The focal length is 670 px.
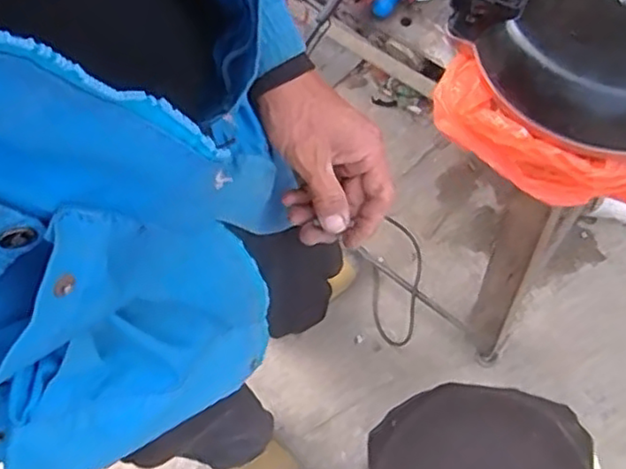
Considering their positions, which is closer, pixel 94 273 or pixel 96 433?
pixel 94 273

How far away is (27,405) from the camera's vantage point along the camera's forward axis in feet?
1.307

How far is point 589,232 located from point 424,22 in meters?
0.862

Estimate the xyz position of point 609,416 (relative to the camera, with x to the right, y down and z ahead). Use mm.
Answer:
(605, 368, 1358)

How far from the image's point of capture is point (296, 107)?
473 mm

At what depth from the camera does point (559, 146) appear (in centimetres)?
74.4

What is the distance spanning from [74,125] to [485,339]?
3.751ft

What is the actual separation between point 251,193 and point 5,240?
0.746ft

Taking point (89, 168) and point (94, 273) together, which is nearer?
point (89, 168)

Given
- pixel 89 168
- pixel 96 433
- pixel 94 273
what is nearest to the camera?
pixel 89 168

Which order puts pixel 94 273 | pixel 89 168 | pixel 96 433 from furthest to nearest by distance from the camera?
pixel 96 433 → pixel 94 273 → pixel 89 168

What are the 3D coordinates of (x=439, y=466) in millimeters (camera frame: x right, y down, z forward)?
(171, 308, 901)

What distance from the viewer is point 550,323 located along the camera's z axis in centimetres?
144.6

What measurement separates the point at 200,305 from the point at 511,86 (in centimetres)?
49.5

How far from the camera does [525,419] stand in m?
0.932

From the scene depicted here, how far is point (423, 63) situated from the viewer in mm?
1564

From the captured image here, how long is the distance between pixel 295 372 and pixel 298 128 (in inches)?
40.46

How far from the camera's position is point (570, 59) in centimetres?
70.2

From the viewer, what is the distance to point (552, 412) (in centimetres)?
94.9

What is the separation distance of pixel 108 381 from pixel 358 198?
22.2 cm

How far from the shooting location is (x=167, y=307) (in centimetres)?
43.6

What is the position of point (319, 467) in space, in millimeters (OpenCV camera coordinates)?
(16, 459, 1347)
